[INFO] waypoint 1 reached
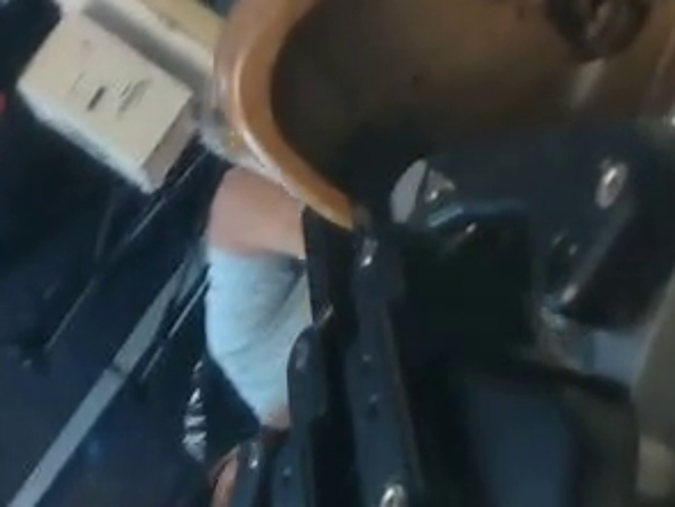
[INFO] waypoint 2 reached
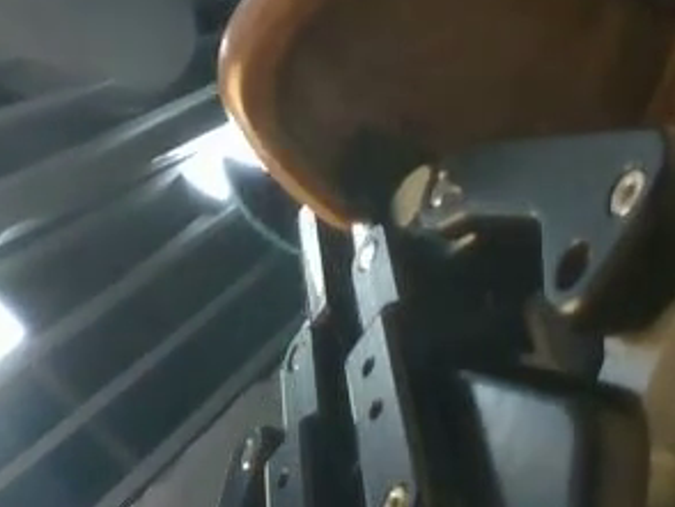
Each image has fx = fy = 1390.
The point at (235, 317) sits 3.49 meters from the camera.
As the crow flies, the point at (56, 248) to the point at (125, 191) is 0.43 meters.
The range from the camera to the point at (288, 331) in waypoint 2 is 3.61 meters.
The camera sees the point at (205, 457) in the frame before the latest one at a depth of 2.34 meters.
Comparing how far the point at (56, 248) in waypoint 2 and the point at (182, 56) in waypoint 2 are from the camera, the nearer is the point at (56, 248) in waypoint 2.
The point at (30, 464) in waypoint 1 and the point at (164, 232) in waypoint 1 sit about 0.95 meters from each other.
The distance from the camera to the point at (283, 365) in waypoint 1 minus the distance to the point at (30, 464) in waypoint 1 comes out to -2.70 meters.
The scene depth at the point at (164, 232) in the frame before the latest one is 4.56 meters.
